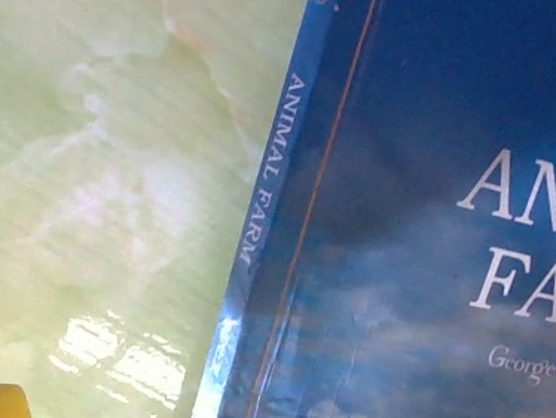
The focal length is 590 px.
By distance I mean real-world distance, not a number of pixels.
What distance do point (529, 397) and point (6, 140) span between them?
118 mm

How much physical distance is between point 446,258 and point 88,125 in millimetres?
71

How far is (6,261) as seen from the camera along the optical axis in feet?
0.36

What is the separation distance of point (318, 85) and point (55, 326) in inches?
2.67

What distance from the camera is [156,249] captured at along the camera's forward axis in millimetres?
115

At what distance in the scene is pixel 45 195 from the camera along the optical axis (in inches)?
4.25

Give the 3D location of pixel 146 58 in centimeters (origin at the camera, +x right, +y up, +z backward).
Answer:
(-2.3, 2.7, -10.5)

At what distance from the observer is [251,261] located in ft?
0.35

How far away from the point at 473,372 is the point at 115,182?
0.270 ft

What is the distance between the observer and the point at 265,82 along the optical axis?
110mm

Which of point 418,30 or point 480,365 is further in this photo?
point 480,365

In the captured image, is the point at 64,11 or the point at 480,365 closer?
the point at 64,11

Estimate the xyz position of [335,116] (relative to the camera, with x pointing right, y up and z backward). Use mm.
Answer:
(10, 16, -100)

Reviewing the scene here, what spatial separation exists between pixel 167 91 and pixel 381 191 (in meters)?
0.04

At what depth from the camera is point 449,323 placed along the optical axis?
11.7cm

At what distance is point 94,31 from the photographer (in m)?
0.10

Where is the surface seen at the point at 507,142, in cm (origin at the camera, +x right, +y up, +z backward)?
(4.4, 1.3, -10.8)

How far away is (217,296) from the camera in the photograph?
0.12 m

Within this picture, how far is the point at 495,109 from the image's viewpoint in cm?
10.6

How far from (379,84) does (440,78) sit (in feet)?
0.04
